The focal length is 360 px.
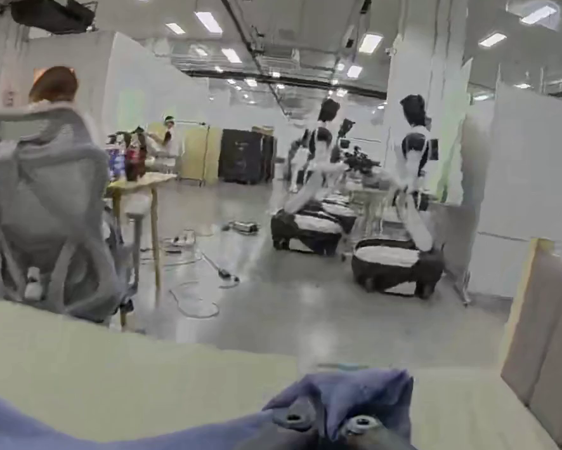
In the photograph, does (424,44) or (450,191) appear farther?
(424,44)

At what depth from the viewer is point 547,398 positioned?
0.556 meters

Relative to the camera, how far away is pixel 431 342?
74.84 inches

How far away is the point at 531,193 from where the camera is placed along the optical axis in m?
2.330

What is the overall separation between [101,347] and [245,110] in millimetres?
7020

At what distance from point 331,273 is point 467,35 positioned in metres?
5.254

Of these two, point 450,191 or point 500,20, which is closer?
point 450,191

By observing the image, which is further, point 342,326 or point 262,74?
point 262,74

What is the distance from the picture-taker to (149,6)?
6.364 metres

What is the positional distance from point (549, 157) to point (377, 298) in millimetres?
1762

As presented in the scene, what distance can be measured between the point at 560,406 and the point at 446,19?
5.898 m

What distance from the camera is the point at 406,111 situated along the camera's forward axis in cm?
253.0

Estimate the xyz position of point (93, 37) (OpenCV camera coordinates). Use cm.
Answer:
(-356.5, -343.0, 562.6)

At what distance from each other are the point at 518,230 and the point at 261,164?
17.207 ft

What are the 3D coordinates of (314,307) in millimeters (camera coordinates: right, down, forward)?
(208, 531, 2279)

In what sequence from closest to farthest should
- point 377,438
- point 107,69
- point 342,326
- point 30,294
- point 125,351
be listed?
point 377,438, point 125,351, point 30,294, point 342,326, point 107,69

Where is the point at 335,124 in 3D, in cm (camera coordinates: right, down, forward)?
(51.5, -98.9, 344.1)

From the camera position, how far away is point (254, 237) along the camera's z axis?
12.666 feet

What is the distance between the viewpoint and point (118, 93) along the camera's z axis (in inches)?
233.95

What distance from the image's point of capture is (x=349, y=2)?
6.305 meters

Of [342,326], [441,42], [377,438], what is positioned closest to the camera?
[377,438]

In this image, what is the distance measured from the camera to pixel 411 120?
99.32 inches

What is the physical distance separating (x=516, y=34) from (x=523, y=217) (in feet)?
16.447
